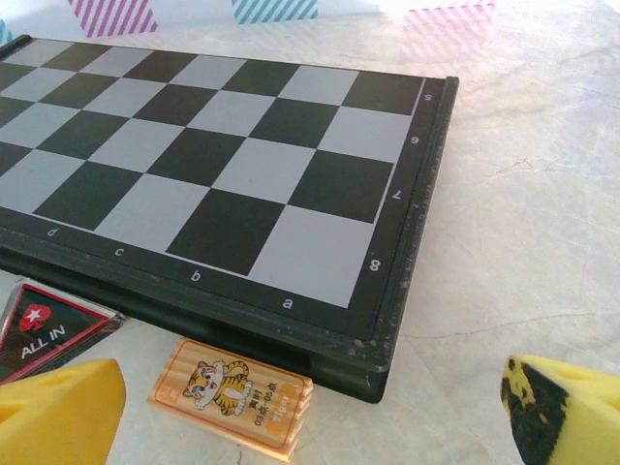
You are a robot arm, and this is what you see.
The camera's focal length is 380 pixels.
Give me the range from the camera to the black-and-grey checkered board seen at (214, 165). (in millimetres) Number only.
192
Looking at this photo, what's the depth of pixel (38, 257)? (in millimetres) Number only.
165
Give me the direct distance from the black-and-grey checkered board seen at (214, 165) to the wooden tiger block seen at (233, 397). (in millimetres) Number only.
110
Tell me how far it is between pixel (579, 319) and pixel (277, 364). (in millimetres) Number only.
134
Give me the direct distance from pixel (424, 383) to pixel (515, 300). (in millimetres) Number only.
60
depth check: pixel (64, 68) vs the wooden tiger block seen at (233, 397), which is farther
pixel (64, 68)
